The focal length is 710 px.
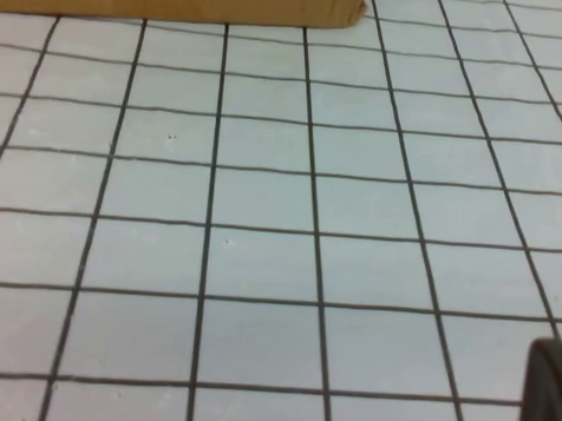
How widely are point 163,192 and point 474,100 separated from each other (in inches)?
7.36

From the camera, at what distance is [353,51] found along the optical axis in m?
0.422

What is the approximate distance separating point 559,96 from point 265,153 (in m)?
0.185

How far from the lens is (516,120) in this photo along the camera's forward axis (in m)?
0.390

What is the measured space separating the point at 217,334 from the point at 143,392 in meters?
0.035

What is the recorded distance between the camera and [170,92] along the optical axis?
1.224 ft

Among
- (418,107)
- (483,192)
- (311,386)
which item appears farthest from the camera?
(418,107)

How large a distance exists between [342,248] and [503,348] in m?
0.076

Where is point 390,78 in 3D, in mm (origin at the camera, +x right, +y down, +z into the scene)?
(62, -75, 406)

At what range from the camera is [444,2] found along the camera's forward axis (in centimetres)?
47.6

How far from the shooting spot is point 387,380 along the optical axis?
264 millimetres

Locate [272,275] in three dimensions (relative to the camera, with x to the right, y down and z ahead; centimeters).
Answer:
(-0.4, 2.7, 29.3)

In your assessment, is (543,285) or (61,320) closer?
(61,320)

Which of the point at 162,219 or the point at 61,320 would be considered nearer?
the point at 61,320

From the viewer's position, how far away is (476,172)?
1.166 ft

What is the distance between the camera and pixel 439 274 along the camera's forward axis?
30.4 centimetres

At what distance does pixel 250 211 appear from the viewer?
0.318 meters

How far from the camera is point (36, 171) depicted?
31.9cm

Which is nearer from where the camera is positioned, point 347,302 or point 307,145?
point 347,302

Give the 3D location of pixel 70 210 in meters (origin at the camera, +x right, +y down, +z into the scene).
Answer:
(-0.089, 0.000, 0.306)

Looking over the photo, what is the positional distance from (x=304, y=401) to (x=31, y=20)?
0.888ft

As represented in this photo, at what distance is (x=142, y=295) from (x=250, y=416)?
0.214ft

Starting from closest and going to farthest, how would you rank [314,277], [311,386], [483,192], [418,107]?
[311,386] < [314,277] < [483,192] < [418,107]
